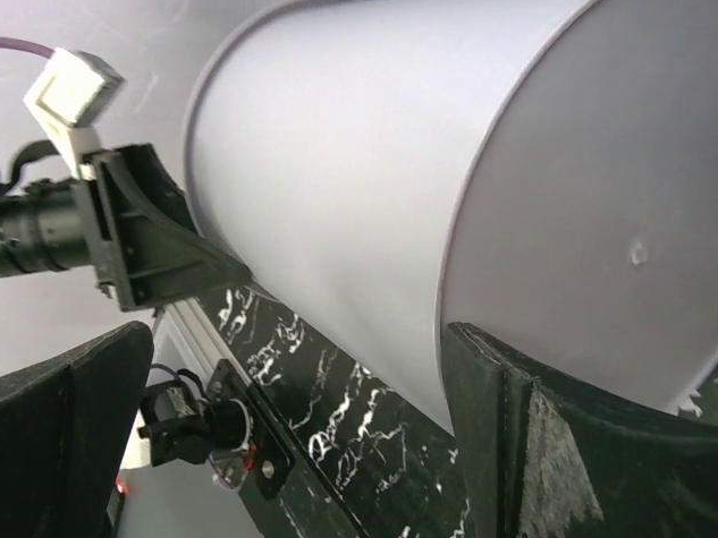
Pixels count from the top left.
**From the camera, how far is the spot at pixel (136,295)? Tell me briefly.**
Approximately 30.8 centimeters.

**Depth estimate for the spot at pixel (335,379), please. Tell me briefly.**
Its depth is about 53.7 centimeters.

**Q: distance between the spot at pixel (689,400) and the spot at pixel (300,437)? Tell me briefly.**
I'd say 38.1 centimeters.

